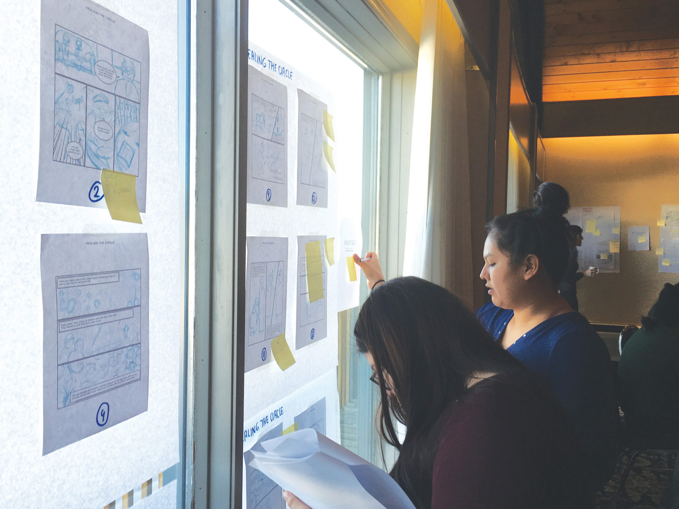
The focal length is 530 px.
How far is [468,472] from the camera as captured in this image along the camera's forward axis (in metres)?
0.86

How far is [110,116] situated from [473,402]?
0.72 metres

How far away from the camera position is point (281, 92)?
121cm

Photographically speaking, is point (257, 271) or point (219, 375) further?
point (257, 271)

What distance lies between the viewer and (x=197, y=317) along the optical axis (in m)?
0.86

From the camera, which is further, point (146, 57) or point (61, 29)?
point (146, 57)

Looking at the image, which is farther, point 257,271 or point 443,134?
point 443,134

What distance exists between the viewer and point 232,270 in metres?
0.86

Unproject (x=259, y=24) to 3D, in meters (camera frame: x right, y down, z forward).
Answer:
(-0.18, -0.50, 1.16)

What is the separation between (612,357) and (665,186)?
2.09 meters

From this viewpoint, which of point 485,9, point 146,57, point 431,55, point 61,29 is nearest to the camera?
point 61,29

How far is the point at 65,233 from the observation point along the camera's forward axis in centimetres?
63

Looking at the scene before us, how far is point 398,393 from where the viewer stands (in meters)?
1.04

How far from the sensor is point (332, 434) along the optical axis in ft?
5.44

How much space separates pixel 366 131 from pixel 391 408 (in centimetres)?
114

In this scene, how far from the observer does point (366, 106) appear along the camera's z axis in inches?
77.3

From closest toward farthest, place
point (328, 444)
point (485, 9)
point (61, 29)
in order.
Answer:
1. point (61, 29)
2. point (328, 444)
3. point (485, 9)

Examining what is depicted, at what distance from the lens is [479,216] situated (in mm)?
2802

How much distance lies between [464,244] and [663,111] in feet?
16.5

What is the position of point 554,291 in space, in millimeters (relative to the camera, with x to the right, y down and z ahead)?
(663, 113, 1640)

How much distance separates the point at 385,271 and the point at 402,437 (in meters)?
0.65

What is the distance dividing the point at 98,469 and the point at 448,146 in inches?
63.2

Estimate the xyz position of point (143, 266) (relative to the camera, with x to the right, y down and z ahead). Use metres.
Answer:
(-0.28, 0.02, 0.76)
